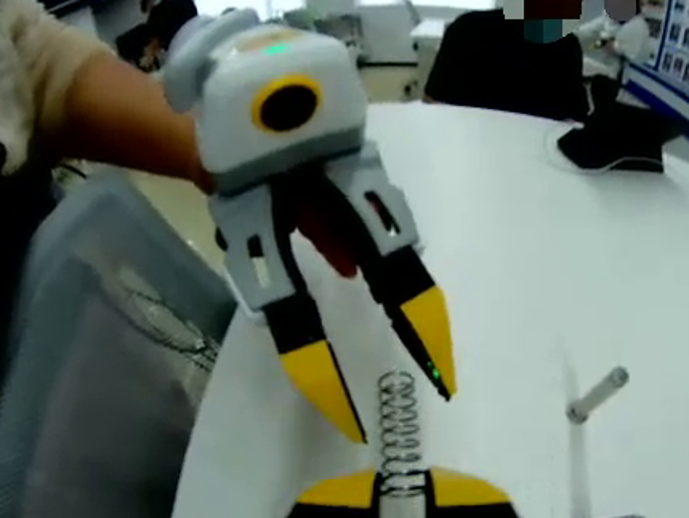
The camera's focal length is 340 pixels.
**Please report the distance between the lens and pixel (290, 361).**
13.2 centimeters

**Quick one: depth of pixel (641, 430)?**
13.8 centimeters

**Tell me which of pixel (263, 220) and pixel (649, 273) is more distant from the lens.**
pixel (649, 273)

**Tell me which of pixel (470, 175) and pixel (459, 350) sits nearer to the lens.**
pixel (459, 350)

